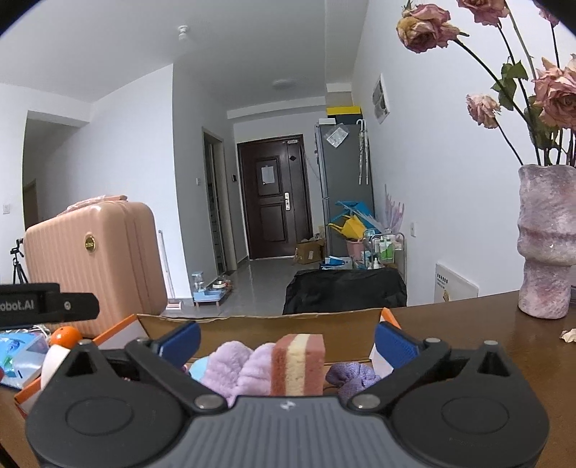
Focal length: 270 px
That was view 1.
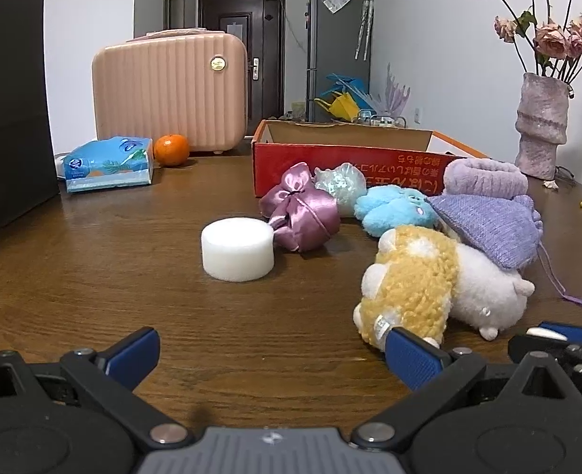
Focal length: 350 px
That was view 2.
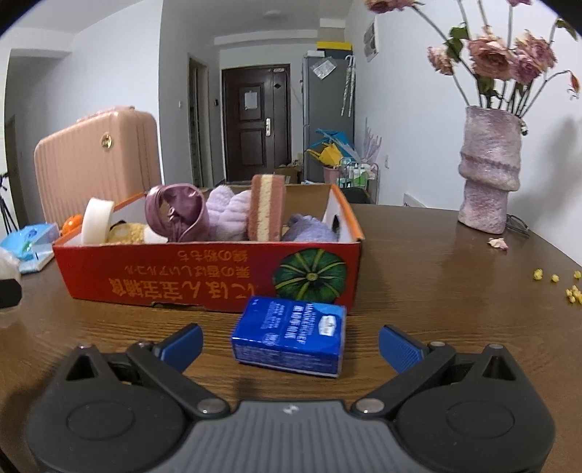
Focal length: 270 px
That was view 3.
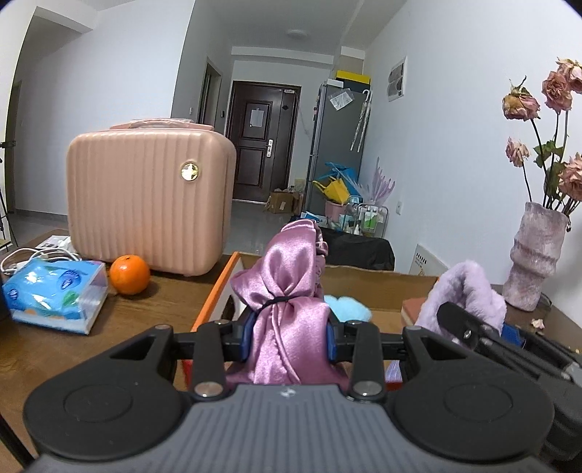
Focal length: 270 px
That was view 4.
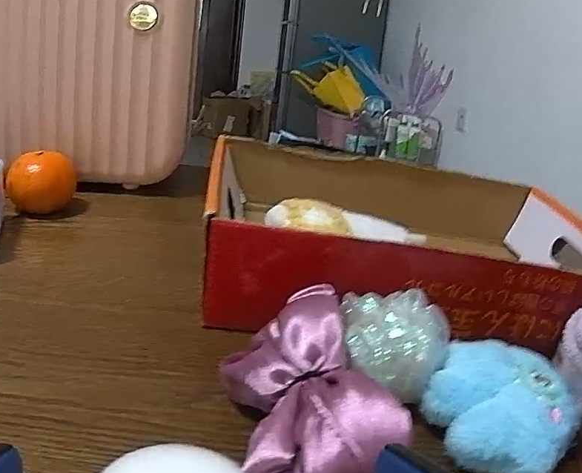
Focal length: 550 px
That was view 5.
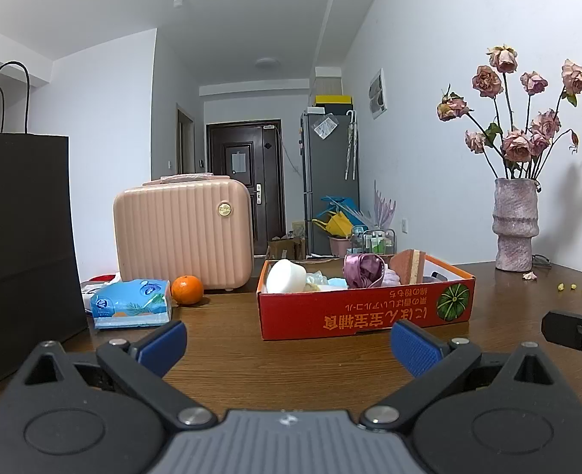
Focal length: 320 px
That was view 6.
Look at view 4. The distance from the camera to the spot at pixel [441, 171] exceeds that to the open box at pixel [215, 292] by 0.96m.
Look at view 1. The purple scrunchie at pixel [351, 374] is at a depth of 0.22m.
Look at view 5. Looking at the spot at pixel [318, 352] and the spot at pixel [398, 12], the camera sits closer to the spot at pixel [318, 352].
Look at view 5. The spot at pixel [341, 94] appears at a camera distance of 2.62m.
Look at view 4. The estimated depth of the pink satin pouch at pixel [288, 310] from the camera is 0.12m.
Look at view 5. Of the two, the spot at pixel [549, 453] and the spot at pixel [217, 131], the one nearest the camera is the spot at pixel [549, 453].
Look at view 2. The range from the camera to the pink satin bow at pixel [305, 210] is 0.30m.
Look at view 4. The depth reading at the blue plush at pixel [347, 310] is 0.33m.
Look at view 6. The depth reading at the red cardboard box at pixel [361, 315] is 0.42m.
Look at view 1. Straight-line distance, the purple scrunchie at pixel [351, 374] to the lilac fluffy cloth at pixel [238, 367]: 0.10m.
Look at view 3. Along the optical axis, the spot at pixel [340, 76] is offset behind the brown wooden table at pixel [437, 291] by 2.06m.
